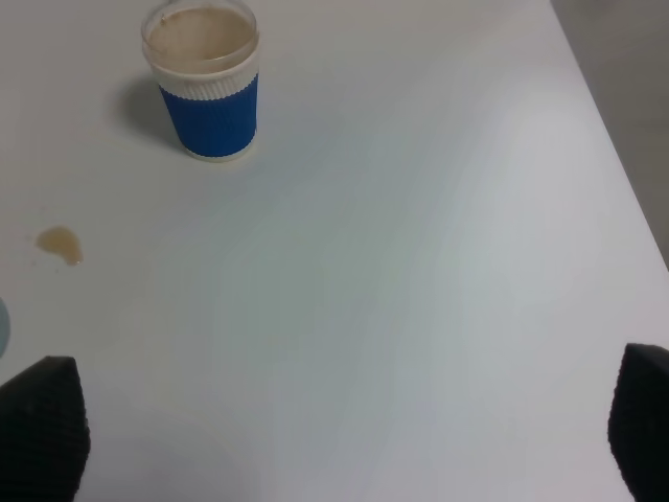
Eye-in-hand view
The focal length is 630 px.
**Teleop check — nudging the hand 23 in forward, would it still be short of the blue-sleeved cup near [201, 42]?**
no

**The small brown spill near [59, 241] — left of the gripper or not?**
yes

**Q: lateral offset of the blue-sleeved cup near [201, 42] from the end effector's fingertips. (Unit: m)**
Estimate: 0.094 m to the left.

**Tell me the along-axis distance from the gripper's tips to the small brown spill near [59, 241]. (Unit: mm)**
Close to 286 mm.

